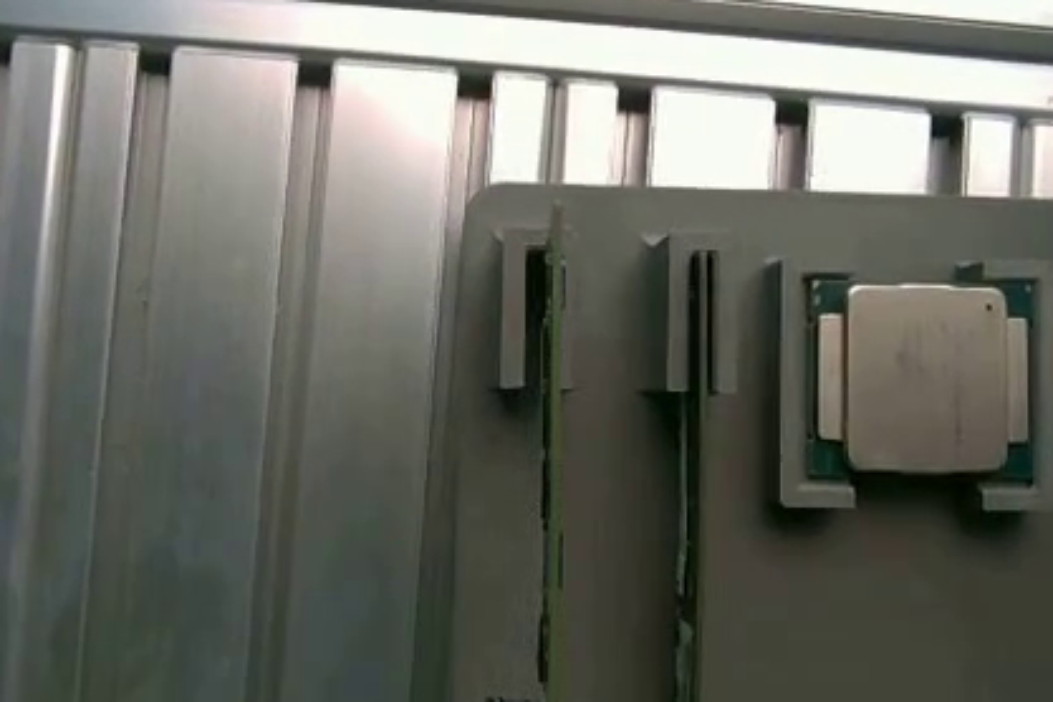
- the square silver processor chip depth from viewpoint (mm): 224
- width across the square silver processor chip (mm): 37
